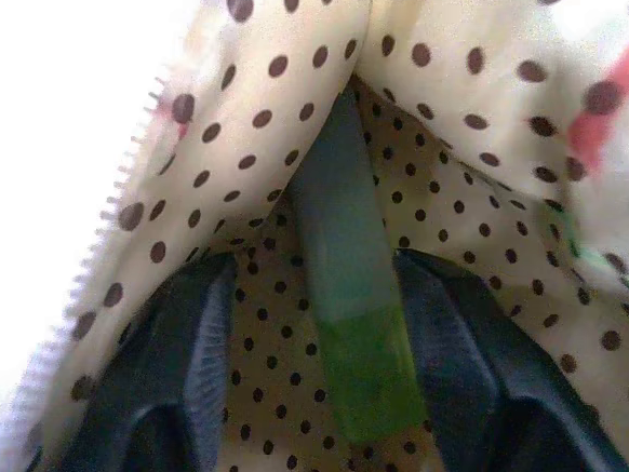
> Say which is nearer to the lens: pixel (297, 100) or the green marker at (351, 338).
Pixel (297, 100)
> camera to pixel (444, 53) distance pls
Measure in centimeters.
7.6 centimeters
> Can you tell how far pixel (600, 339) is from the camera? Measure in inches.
3.6 inches
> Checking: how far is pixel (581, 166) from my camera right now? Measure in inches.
2.7 inches
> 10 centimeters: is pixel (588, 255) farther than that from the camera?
No
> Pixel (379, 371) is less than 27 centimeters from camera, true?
Yes
